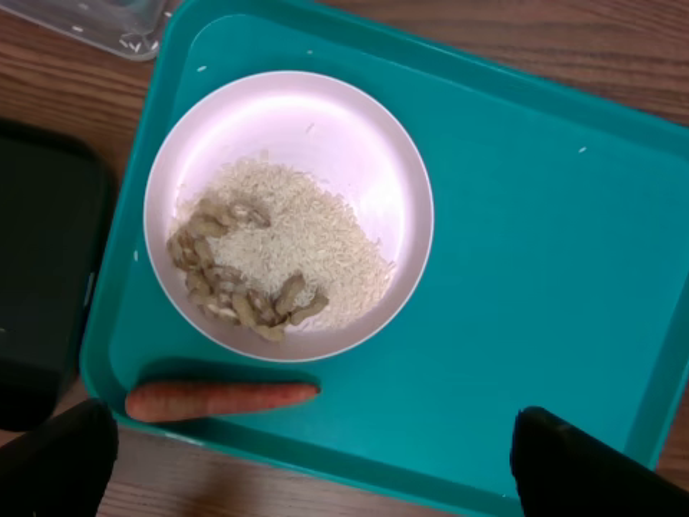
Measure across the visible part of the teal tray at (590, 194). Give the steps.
Actual size ≈ 30.0 cm
Edges: (355, 484), (474, 58)
Size in the image = √((474 - 355)² + (484 - 58)²) = 442 px
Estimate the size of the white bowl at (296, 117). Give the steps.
Actual size ≈ 18.6 cm
Edges: (288, 72), (288, 361)
Size in the image = 361 - 72 = 289 px
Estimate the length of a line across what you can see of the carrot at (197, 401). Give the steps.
Actual size ≈ 11.6 cm
Edges: (127, 401), (305, 401)
Size in the image = 305 - 127 = 178 px
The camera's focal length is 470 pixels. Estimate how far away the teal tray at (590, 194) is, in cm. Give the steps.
Distance = focal length × actual size / size in the image = 470 × 30.0 / 442 = 31.9 cm
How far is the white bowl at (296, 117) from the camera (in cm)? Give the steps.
Distance = focal length × actual size / size in the image = 470 × 18.6 / 289 = 30.2 cm
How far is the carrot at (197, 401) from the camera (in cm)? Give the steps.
Distance = focal length × actual size / size in the image = 470 × 11.6 / 178 = 30.6 cm
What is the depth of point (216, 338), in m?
0.304
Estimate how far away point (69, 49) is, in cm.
30.5
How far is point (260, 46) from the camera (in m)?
0.306
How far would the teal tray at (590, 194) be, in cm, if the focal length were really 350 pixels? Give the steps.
Distance = focal length × actual size / size in the image = 350 × 30.0 / 442 = 23.8 cm
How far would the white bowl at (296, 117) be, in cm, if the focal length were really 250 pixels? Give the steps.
Distance = focal length × actual size / size in the image = 250 × 18.6 / 289 = 16.1 cm
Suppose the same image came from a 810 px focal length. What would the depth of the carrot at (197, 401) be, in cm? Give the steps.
Distance = focal length × actual size / size in the image = 810 × 11.6 / 178 = 52.8 cm
